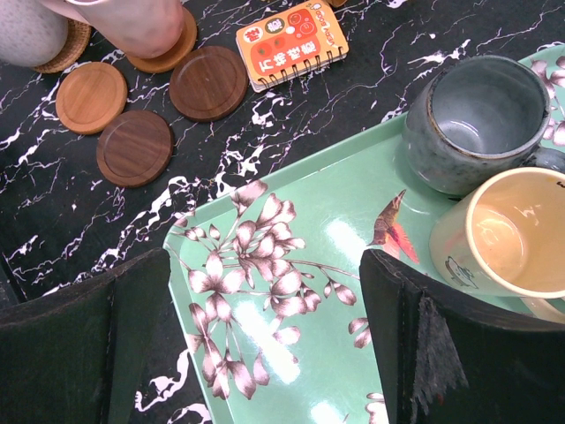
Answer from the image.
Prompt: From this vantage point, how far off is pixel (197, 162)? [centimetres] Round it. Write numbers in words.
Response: thirty-seven centimetres

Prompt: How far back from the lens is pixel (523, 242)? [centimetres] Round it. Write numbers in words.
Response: twenty-eight centimetres

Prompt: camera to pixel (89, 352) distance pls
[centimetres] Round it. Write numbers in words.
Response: eight centimetres

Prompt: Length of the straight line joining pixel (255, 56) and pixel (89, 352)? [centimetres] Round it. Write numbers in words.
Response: thirty-five centimetres

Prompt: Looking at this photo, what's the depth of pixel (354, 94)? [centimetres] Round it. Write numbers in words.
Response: thirty-five centimetres

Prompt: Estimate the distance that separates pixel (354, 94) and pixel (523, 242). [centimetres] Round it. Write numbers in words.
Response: twenty centimetres

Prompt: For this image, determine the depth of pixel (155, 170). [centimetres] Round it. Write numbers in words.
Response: thirty-seven centimetres

